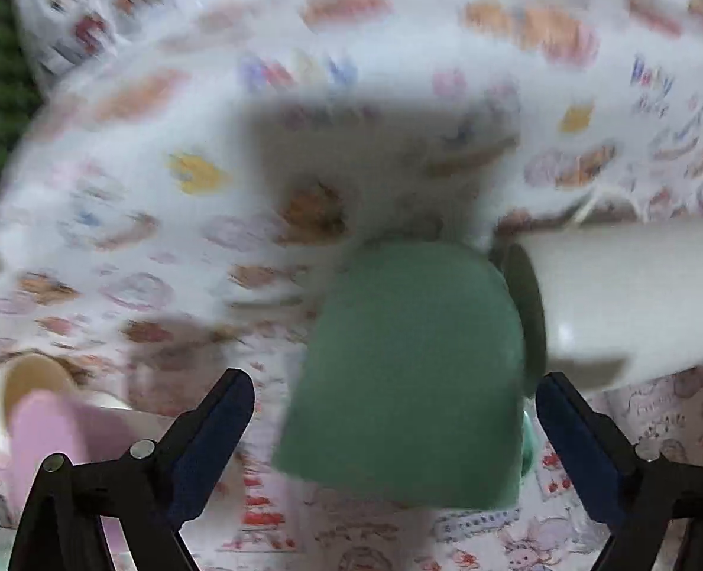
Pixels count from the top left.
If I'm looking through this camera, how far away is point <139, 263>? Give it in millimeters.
About 119 millimeters from the camera.

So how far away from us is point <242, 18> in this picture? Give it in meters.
Close to 0.098 meters.

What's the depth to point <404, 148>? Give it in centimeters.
Its depth is about 9.9 centimeters.

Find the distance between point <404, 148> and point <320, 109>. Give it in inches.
Somewhere around 1.1 inches.

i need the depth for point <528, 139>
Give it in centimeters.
Close to 10.2 centimeters.

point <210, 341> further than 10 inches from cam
no

